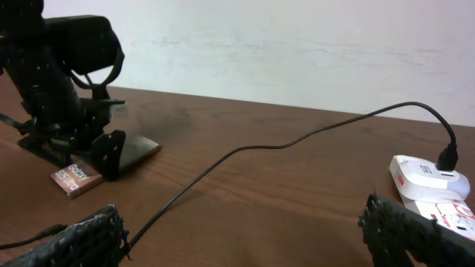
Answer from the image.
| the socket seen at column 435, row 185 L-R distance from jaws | 234 millimeters right |
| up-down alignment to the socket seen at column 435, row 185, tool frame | 102 millimeters down |
